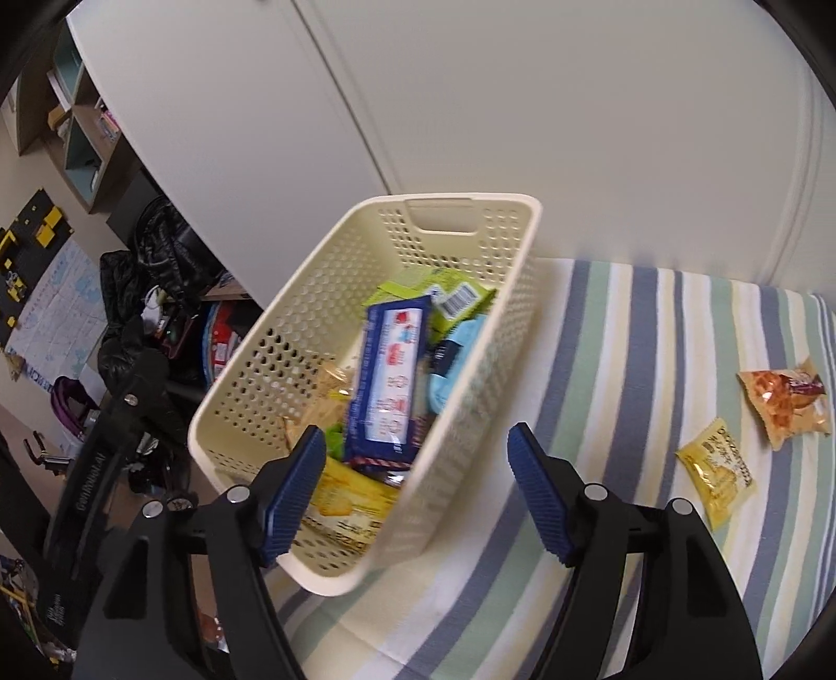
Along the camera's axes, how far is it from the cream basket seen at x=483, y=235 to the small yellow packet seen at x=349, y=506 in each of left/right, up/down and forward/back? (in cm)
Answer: Left: 9.7 cm, down: 18.9 cm, back: 9.7 cm
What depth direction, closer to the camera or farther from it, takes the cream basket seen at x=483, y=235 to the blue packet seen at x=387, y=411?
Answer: Closer
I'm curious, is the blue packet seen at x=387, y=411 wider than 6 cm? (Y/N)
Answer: N
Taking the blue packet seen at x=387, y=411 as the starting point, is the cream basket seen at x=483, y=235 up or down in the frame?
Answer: Up
